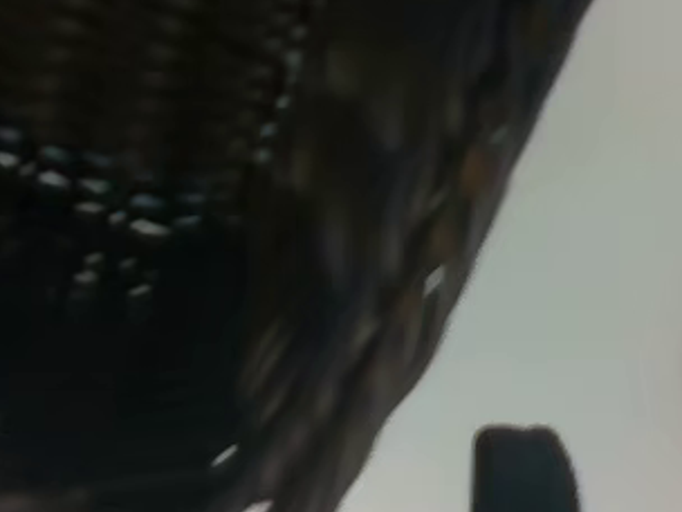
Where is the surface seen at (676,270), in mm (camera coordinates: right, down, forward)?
(73, 3, 254)

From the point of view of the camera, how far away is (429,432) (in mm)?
265

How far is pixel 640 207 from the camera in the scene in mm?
253

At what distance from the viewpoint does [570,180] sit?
25.4 cm

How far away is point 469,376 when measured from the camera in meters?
0.262

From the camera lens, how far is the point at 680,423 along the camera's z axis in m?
0.259

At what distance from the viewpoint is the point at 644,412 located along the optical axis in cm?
25.9

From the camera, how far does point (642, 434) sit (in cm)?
26.0

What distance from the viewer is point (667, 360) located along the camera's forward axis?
257mm

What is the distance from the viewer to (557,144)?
0.831 ft
